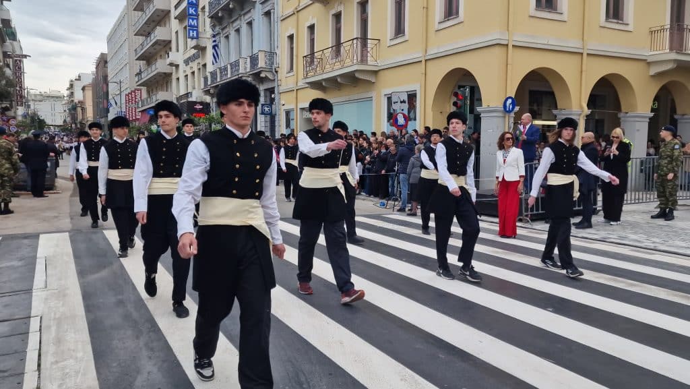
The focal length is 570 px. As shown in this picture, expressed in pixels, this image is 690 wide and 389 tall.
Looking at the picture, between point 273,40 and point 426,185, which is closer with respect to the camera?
point 426,185

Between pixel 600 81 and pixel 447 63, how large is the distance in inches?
298

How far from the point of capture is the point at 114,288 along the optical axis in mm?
6457

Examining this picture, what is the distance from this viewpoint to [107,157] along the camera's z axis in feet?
27.3

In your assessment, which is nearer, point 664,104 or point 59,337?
point 59,337

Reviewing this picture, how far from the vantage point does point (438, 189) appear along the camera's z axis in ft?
22.9

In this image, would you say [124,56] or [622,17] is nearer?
[622,17]

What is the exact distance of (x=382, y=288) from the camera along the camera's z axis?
254 inches

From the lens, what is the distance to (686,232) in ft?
34.7

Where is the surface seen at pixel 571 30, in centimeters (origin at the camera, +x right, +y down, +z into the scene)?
(681, -493, 1708)

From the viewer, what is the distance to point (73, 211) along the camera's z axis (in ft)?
44.4

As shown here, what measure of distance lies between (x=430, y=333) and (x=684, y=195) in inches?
508

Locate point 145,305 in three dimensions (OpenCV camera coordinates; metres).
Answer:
(-2.02, 1.12, 5.76)

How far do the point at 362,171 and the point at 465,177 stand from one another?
1064 cm

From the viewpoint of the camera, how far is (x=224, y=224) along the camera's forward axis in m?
3.56

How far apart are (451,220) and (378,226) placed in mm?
4324

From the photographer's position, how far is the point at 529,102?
20.2m

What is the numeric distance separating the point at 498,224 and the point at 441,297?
5.95 metres

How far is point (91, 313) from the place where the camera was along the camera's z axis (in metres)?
5.50

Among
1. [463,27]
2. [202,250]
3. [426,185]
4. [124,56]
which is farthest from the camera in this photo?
[124,56]

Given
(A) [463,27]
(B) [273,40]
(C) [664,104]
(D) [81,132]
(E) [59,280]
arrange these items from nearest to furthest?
(E) [59,280], (D) [81,132], (A) [463,27], (C) [664,104], (B) [273,40]

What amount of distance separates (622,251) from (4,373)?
27.2 ft

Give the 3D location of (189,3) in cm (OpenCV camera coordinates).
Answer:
(-1101, -1351, 4003)
